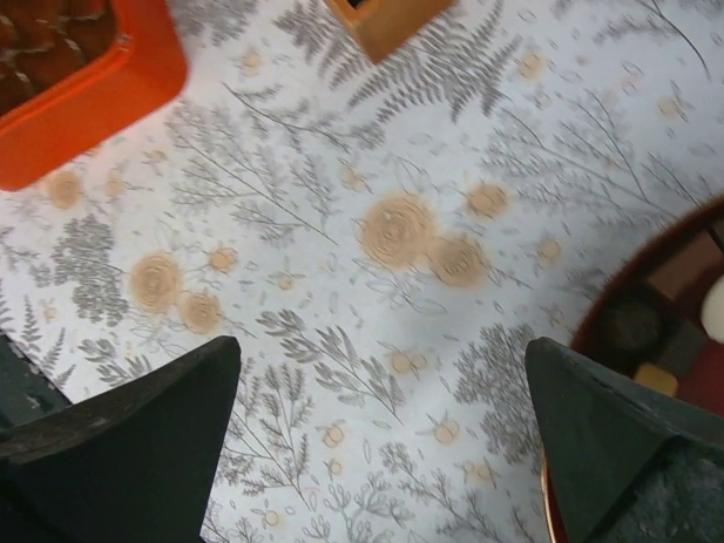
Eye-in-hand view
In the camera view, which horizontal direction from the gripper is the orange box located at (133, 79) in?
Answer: Left
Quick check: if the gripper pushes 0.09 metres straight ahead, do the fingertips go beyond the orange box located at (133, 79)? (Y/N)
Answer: N
